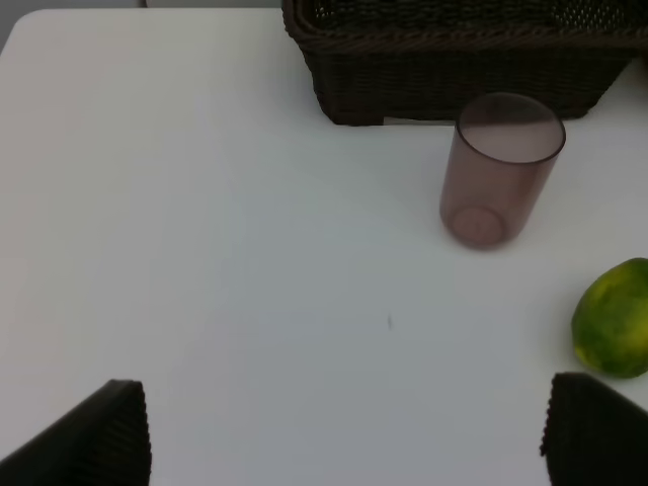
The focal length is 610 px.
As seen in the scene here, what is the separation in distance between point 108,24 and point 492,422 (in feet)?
1.68

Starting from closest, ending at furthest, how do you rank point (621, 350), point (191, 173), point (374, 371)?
point (621, 350) → point (374, 371) → point (191, 173)

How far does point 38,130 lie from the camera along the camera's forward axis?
20.04 inches

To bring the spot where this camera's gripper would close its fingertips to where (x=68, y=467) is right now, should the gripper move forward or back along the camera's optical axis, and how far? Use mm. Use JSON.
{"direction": "back", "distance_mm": 33}

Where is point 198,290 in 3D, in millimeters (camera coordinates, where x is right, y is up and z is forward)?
(-88, -29, 416)

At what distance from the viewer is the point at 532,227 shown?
458 millimetres

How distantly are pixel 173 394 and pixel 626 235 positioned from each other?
335 mm

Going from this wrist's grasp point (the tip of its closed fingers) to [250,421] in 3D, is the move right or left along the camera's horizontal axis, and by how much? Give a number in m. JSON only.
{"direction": "left", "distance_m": 0.049}

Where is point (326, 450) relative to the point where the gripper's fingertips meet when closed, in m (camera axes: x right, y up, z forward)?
(-0.005, -0.085, 0.225)

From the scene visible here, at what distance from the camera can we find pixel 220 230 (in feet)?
1.47

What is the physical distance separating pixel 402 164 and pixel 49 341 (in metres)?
0.29

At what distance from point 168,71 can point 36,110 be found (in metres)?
0.12

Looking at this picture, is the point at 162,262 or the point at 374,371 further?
the point at 162,262

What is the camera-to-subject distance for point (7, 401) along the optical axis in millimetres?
361

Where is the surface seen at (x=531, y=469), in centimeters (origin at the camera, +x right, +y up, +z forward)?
(11.2, -12.4, 34.4)

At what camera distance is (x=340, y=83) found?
1.568ft

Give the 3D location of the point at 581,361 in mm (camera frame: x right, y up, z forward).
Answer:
(158, -72, 387)

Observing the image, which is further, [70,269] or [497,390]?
[70,269]

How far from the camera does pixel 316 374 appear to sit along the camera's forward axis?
379 mm

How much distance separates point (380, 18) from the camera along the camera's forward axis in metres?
0.59

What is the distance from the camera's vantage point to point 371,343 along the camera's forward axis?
0.39m

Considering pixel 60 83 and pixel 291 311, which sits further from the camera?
pixel 60 83

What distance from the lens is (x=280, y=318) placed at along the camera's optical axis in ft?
1.32

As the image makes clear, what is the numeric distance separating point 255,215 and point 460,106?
0.19 meters

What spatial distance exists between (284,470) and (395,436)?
0.216 feet

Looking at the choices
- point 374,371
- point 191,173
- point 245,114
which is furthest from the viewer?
point 245,114

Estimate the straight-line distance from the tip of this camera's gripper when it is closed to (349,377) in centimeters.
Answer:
25.9
